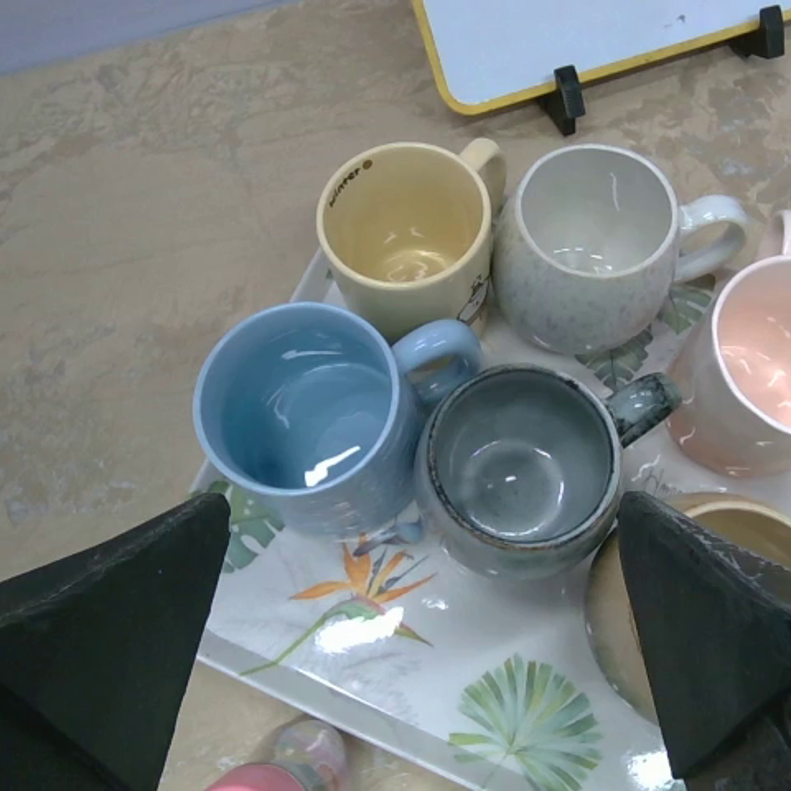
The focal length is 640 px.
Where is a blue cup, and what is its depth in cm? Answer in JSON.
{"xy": [307, 404], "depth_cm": 34.9}
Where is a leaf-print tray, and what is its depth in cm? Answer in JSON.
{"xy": [465, 671], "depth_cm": 32.0}
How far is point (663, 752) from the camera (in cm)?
30.7
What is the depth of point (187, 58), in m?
0.458
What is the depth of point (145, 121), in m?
0.441
